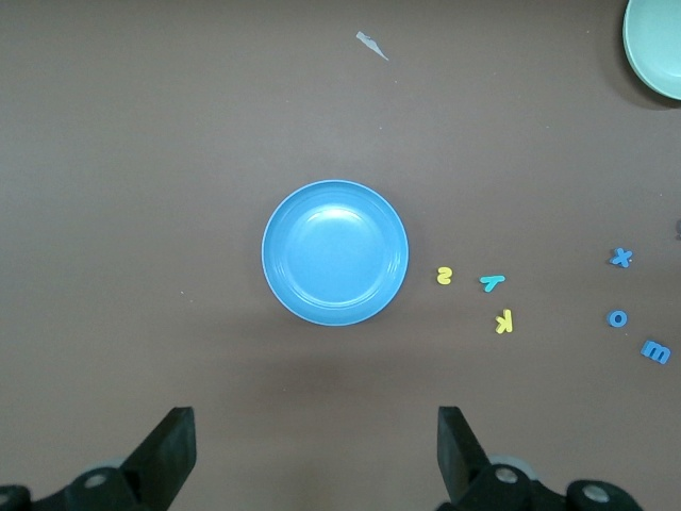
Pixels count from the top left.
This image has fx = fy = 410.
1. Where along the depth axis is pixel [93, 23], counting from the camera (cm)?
55.0 cm
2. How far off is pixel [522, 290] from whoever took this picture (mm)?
589 mm
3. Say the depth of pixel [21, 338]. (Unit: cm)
58.7 cm
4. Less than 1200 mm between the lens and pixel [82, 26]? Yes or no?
Yes
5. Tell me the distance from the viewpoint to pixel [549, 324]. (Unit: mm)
594 mm
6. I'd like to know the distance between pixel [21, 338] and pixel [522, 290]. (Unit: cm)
72.2 cm
